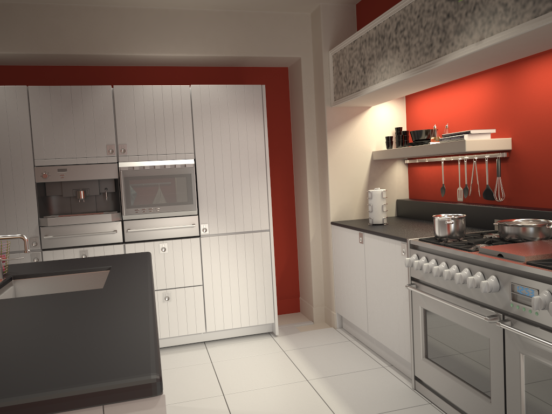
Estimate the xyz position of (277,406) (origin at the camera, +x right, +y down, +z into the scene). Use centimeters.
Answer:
(1, 130, 307)

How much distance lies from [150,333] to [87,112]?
2.87 metres

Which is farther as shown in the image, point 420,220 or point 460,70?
point 420,220

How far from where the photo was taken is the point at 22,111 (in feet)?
12.2

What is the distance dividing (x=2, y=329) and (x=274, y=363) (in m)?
2.52

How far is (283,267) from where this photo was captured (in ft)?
16.7

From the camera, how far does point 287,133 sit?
504cm

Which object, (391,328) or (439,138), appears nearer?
(391,328)

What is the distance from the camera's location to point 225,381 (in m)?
3.47

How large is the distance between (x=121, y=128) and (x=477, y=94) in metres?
2.81

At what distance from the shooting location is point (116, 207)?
410 cm

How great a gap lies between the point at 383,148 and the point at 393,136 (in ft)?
0.53

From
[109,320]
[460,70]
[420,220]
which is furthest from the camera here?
[420,220]

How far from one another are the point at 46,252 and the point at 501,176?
3.51 m

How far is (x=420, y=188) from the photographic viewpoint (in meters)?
4.46

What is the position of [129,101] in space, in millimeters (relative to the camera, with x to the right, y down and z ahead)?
(-1200, -838, 3907)

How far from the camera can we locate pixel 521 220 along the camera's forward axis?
297cm

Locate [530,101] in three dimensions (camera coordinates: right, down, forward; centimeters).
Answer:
(167, -67, 314)

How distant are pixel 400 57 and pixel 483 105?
2.71ft

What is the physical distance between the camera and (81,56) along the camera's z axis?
13.6 feet

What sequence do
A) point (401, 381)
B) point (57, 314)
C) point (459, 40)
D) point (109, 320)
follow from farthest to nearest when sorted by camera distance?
1. point (401, 381)
2. point (459, 40)
3. point (57, 314)
4. point (109, 320)

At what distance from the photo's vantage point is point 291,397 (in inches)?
125
